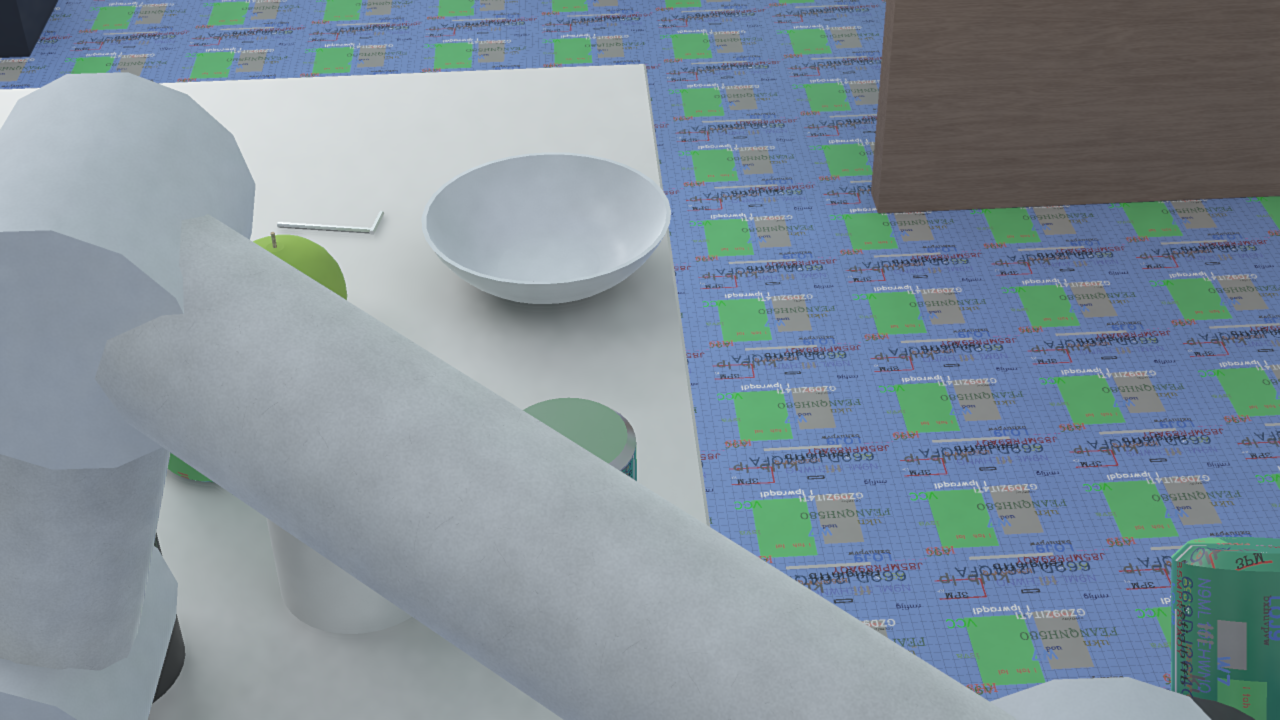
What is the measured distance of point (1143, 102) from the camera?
2689mm

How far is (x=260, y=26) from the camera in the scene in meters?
3.40

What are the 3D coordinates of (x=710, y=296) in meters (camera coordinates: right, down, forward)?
(0.109, -0.098, 2.602)

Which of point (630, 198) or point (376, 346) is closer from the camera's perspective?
point (376, 346)

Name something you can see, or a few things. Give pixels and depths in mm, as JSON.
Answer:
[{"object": "hex key", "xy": [332, 227], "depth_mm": 1160}]

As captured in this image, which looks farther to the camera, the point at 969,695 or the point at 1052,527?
the point at 1052,527

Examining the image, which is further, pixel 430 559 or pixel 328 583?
pixel 328 583

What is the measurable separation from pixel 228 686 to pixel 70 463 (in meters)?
0.34

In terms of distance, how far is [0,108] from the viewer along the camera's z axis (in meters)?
1.31

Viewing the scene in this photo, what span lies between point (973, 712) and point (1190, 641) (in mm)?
254

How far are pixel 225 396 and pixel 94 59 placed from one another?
3033mm

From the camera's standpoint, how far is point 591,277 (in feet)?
3.39

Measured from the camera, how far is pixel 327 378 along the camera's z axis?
465mm

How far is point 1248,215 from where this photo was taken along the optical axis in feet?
9.09

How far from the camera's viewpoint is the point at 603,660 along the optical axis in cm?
43.4

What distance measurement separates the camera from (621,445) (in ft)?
2.56

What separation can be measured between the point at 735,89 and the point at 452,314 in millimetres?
2146

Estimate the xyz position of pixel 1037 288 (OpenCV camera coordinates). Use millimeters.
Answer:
(618, -111, 2607)
